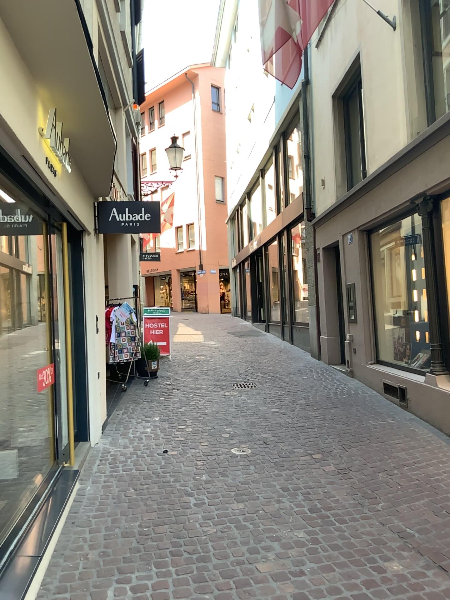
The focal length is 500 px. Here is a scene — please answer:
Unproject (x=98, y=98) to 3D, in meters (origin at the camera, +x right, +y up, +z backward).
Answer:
(-0.84, 1.32, -3.30)

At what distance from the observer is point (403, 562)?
3.06 meters

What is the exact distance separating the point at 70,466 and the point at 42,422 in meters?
0.47

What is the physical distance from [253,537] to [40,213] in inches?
115

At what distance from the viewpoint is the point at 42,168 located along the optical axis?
10.4 feet

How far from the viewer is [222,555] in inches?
122

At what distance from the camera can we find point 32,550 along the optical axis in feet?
9.12

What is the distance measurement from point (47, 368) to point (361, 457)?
118 inches

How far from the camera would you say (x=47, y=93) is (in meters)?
3.06

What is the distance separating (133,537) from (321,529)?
1.27 metres

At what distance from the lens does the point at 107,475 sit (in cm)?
437

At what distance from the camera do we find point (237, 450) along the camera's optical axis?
500 centimetres

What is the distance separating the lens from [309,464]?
4.62 metres

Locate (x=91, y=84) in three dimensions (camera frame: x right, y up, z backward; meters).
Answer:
(-0.82, 1.30, -3.05)

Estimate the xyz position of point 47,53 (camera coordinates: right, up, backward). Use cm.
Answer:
(-95, 129, -264)

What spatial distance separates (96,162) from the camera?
4.44 m
